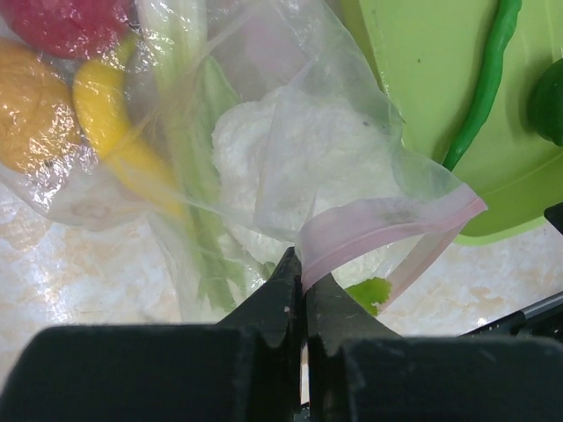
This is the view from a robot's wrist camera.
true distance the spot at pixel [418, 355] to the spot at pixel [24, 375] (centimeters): 3.4
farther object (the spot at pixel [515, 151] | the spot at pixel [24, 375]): spot at pixel [515, 151]
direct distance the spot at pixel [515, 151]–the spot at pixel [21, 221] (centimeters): 45.9
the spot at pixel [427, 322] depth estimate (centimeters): 40.3
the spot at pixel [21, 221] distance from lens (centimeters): 29.9
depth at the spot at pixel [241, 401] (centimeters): 3.1
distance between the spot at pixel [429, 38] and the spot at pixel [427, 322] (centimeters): 28.9
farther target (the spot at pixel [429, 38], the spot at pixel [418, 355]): spot at pixel [429, 38]
